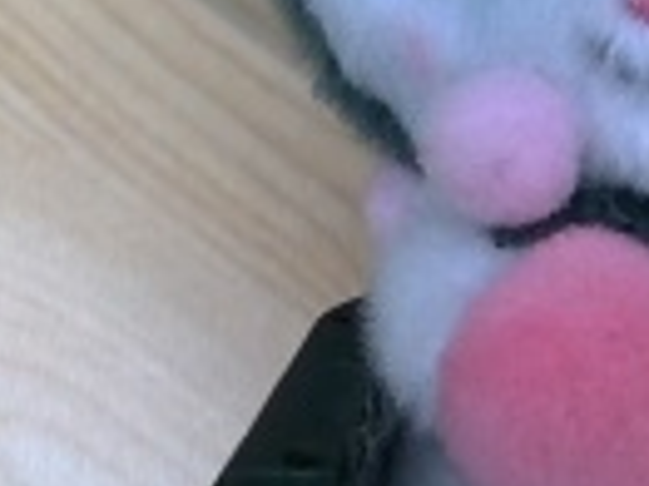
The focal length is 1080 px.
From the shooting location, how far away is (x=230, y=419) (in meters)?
0.184

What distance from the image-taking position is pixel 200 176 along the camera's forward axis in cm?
19.1

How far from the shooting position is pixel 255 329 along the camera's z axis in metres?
0.185

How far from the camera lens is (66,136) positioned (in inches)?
7.74

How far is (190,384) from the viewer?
18.6cm

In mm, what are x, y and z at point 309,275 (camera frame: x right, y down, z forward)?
(-2, 6, 185)

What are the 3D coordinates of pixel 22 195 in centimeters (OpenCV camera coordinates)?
(-4.9, -0.7, 19.7)

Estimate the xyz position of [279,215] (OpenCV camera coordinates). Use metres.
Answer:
(-0.006, -0.004, 0.187)

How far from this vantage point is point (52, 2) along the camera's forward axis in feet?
0.657

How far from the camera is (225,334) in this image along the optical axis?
18.6 cm

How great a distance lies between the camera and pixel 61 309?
19.3 centimetres

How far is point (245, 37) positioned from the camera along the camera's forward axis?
0.192 meters
